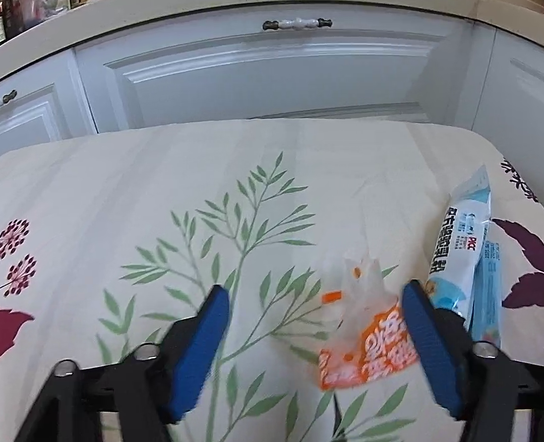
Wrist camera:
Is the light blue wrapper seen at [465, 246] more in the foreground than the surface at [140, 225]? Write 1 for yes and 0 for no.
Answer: 1
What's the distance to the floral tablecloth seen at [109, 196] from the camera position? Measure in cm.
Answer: 26 centimeters
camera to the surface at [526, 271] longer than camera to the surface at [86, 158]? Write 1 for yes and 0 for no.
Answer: 0
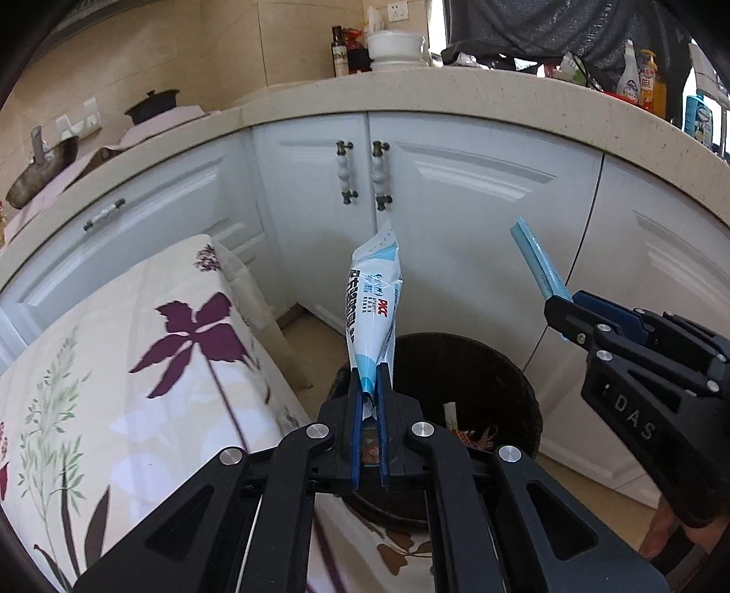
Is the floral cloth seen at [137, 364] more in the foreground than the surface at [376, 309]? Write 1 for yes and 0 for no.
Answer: 0
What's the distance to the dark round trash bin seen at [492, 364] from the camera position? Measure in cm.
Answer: 37 centimeters
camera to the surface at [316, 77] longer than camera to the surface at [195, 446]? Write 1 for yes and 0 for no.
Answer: 1
